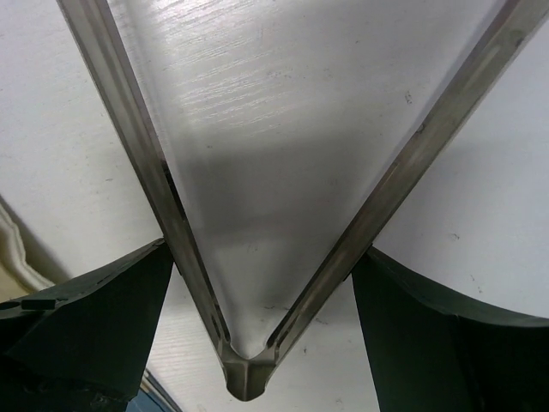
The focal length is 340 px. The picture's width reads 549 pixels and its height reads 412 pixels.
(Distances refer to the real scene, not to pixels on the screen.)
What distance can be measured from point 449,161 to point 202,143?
9.3 centimetres

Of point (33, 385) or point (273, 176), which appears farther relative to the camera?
point (273, 176)

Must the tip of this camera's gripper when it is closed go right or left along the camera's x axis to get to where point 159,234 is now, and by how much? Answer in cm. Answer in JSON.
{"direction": "left", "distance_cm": 4.5}

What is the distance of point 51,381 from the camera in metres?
0.071

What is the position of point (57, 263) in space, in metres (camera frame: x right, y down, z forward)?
(-0.103, 0.025, 0.158)

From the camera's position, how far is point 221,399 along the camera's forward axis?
21.9 centimetres

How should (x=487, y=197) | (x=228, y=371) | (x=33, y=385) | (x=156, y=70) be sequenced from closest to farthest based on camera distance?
(x=33, y=385), (x=156, y=70), (x=487, y=197), (x=228, y=371)

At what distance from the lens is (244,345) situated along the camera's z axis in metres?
0.188

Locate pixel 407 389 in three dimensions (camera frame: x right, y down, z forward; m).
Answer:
(0.035, 0.047, 0.088)

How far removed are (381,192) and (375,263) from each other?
0.107 feet

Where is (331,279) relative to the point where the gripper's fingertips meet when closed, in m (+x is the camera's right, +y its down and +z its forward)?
(0.033, 0.015, 0.008)

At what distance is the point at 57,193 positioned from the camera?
0.453 ft

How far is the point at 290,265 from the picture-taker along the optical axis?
0.511 feet

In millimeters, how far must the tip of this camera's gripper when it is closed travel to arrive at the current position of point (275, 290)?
28

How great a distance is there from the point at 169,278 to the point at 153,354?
0.076m

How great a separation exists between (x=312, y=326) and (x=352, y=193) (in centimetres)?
8.2

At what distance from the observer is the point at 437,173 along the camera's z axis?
0.129 metres

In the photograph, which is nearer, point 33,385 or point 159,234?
point 33,385

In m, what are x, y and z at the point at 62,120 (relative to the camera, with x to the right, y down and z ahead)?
(-0.078, -0.033, 0.122)

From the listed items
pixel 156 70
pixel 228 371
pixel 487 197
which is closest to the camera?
pixel 156 70

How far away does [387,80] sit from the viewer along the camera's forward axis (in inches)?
4.39

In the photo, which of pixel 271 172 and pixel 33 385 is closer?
pixel 33 385

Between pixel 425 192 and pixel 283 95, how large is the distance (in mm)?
68

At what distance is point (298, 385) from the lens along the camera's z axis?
0.208 m

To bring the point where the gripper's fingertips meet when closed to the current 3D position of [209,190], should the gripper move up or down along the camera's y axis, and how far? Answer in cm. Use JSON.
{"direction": "up", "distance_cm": 2.5}

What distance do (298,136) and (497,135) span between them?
0.072 meters

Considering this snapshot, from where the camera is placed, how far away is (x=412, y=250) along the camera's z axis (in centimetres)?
14.9
